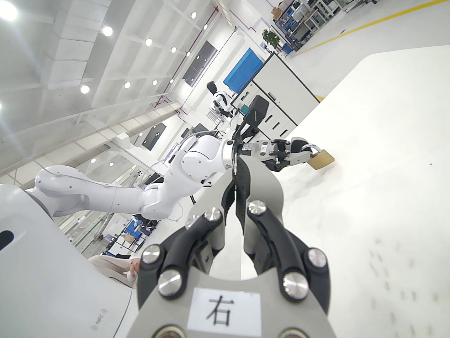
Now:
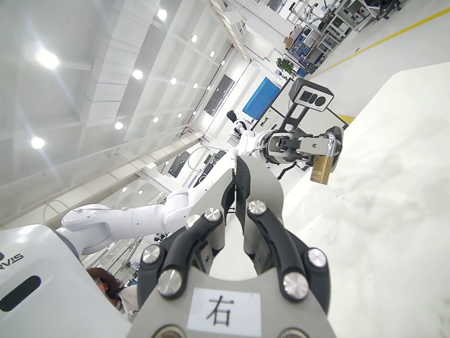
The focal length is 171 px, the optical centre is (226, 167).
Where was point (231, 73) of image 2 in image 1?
[214, 40]
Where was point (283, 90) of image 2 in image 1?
[266, 64]
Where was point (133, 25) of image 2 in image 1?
out of view
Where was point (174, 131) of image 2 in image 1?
[148, 100]
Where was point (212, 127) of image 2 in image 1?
[190, 98]
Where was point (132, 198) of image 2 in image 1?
[103, 170]
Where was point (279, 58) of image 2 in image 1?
[265, 30]
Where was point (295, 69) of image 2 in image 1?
[281, 44]
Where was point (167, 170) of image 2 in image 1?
[141, 142]
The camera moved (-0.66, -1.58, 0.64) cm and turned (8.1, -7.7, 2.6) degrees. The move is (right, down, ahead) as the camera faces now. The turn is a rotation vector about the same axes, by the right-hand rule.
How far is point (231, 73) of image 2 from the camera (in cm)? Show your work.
Same point in image 1: (214, 40)
Lens distortion: small
With the camera's turn undone = (214, 40) rotated by (-8.1, 7.7, -2.6) degrees = (232, 74)
Parallax in x = 232 − 231 = 1 px, too small to triangulate
Estimated depth ≈ 623.6 cm
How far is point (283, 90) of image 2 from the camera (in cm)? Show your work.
Same point in image 1: (266, 64)
Lens distortion: small
With the camera's turn undone = (266, 64) rotated by (-8.1, 7.7, -2.6) degrees = (283, 89)
Parallax in y = 89 − 90 = -1 px, too small to triangulate
Estimated depth ≈ 205.0 cm
